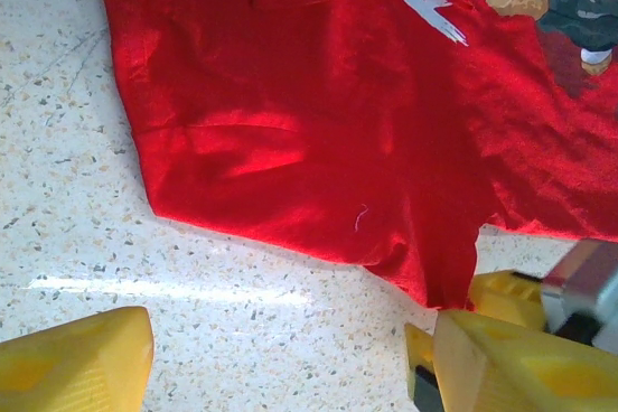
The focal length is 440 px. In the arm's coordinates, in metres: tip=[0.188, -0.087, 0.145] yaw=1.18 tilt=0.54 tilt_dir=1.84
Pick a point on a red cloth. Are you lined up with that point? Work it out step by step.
Red cloth: pixel (306, 119)
Where the gripper would land: (179, 206)
Offset right in the picture ≈ 0.069 m
Offset up in the picture ≈ 0.040 m
Picture right, in the arm's axes = (cos(yaw), sin(yaw)) = (cos(1.18), sin(1.18)) = (0.381, 0.925)
Picture up, in the arm's axes = (-sin(yaw), cos(yaw)) = (-0.925, 0.381)
Move = offset right * picture right + offset up * picture up = 0.069 * (0.381, 0.925) + 0.040 * (-0.925, 0.381) = (-0.011, 0.079) m
Target = tip + move = (0.188, -0.087) + (-0.011, 0.079) = (0.177, -0.008) m
Distance to move = sqrt((-0.011)^2 + 0.079^2) = 0.080 m
Lined up (within 0.02 m)? 0.080 >= 0.02, so no
